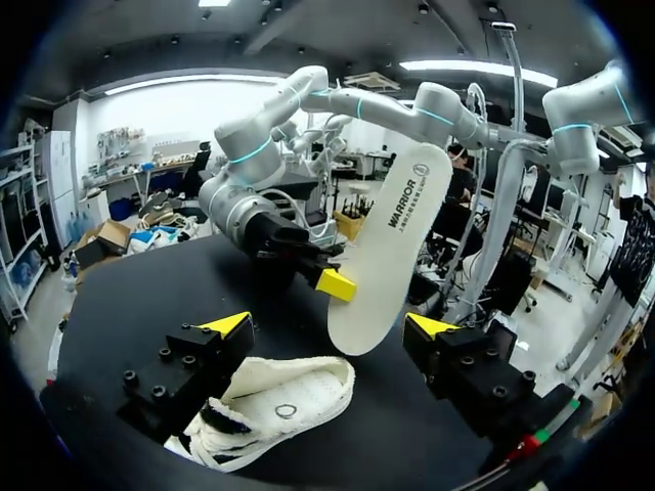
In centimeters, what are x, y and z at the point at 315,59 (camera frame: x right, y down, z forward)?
(-32.1, -413.7, 367.6)

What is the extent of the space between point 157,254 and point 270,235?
1.542 feet

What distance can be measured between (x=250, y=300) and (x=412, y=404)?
0.33 meters

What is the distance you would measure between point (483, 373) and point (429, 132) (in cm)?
58.2

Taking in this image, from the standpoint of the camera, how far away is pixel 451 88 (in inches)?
140.68

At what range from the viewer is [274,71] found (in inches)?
131.48

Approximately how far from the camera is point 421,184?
0.20 meters

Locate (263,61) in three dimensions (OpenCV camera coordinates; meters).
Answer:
(-1.330, -3.589, 3.094)

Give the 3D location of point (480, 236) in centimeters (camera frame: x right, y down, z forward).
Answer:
(100.7, -2.3, 119.5)

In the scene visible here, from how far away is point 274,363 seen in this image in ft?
0.64

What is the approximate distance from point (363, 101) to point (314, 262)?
49.3cm

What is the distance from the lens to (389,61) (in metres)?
3.57

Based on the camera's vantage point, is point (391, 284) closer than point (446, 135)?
Yes

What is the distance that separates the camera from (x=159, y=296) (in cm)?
34.0

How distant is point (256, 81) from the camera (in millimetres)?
3640

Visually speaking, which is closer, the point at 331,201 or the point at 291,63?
the point at 331,201

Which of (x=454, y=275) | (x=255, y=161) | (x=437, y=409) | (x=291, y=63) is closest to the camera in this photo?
(x=437, y=409)

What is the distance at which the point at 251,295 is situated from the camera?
1.301ft

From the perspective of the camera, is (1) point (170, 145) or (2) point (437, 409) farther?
(1) point (170, 145)

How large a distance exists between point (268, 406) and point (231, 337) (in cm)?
20.0

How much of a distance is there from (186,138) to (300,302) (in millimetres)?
4553

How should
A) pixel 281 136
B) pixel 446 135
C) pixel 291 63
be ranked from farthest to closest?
pixel 291 63 → pixel 281 136 → pixel 446 135

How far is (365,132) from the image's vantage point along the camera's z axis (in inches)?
220.00
